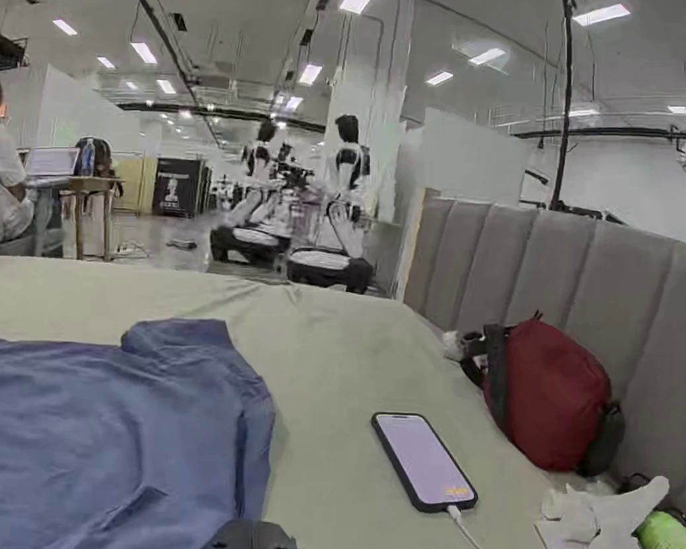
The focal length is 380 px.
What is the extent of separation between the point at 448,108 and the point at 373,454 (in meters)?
7.857

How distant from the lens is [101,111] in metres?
6.294

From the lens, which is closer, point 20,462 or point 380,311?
point 20,462

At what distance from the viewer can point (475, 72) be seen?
6.909 meters

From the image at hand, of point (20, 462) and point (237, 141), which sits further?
point (237, 141)

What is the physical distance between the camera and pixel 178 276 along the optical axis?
3.084 ft

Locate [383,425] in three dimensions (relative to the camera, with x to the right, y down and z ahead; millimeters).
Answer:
(54, 178, 429)

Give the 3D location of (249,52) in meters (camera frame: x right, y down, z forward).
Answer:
(-1.598, -4.604, 6.789)

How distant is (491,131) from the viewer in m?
3.075

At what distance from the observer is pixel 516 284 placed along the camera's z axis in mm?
742

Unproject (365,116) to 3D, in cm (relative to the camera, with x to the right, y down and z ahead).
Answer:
(44.9, -255.3, 586.2)

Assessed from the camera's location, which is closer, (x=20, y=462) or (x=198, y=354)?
(x=20, y=462)

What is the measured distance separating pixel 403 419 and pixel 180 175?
7268mm

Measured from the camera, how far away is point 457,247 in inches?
38.06

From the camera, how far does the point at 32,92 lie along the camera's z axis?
15.421 ft

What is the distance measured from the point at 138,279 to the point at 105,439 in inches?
25.41

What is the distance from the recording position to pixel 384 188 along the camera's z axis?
373.7 centimetres

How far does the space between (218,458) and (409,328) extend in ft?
2.243

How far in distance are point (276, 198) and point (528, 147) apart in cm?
255.8

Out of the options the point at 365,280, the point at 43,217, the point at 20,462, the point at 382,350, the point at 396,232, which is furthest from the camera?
the point at 396,232

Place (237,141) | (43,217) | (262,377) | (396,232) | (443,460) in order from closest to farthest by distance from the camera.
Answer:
(443,460), (262,377), (43,217), (396,232), (237,141)

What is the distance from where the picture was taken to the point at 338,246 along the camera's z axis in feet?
12.393

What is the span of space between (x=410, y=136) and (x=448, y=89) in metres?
4.407
